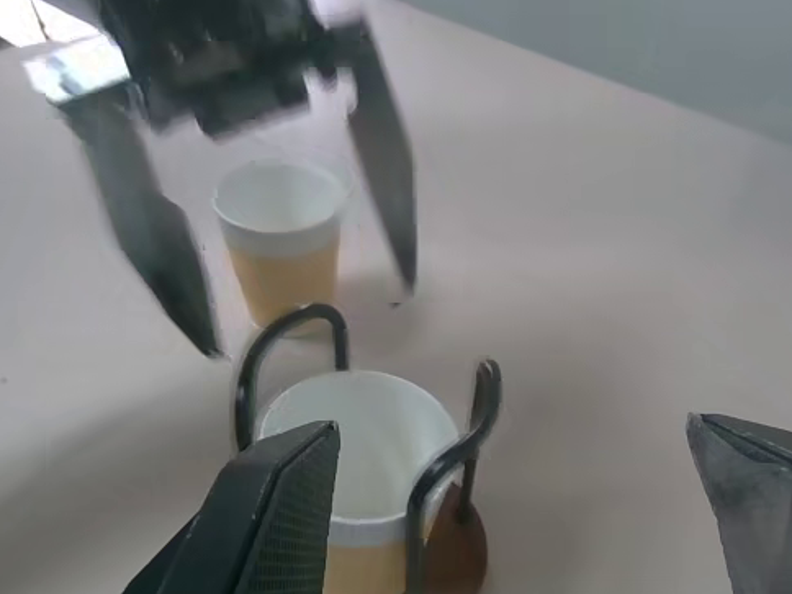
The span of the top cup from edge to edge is 2.6 inches.
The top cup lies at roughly 14.7 inches from the camera.
